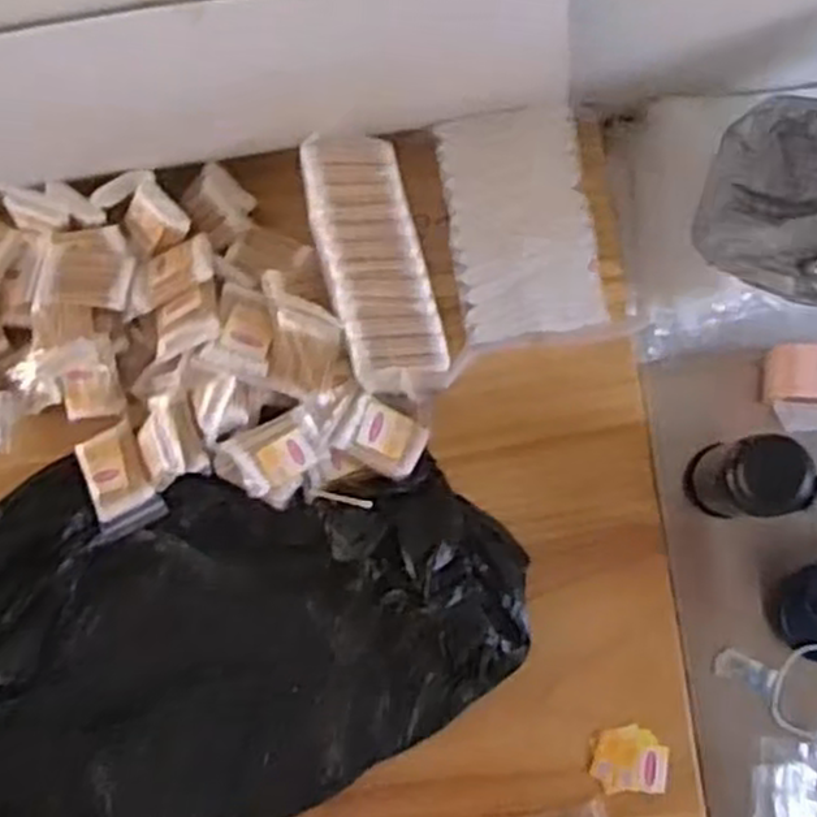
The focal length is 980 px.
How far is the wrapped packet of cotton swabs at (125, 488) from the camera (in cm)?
87.8
